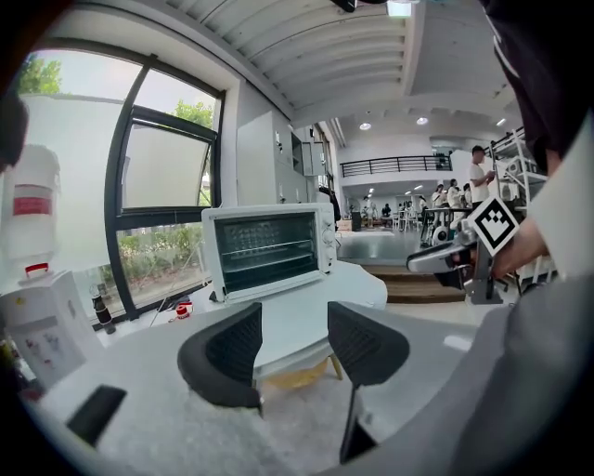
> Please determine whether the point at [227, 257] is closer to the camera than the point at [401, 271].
Yes.
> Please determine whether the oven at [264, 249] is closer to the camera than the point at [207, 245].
No.
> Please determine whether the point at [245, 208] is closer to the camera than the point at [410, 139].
Yes.
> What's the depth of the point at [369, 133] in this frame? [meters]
Around 5.709 m.
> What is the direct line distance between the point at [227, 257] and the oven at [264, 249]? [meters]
Around 0.115 m.
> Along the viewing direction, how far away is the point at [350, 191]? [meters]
Around 6.927 m.
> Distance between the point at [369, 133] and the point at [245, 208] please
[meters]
Around 8.300 m.
